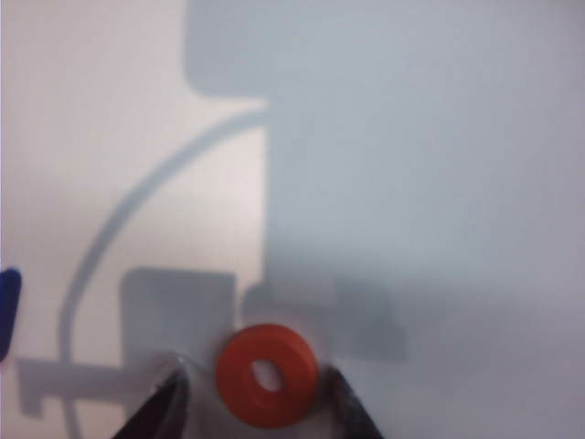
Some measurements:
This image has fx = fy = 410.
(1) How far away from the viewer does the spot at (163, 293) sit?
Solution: It's 10.0 centimetres away.
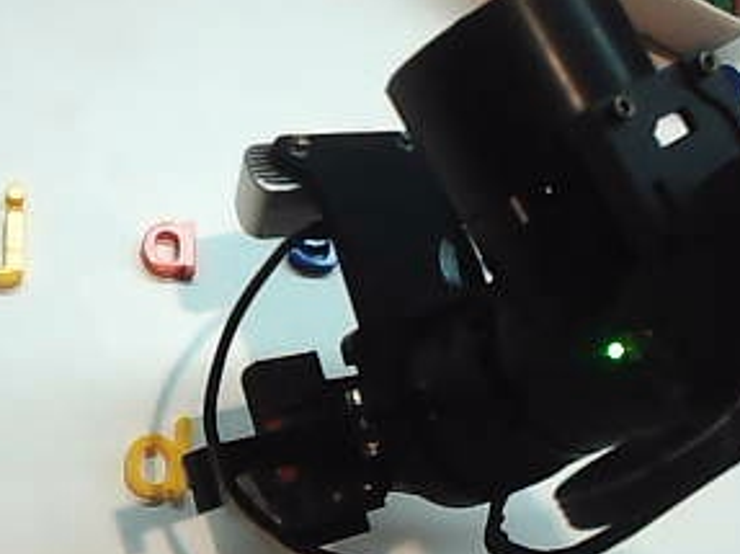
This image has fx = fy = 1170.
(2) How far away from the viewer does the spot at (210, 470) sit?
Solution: It's 33.8 centimetres away.
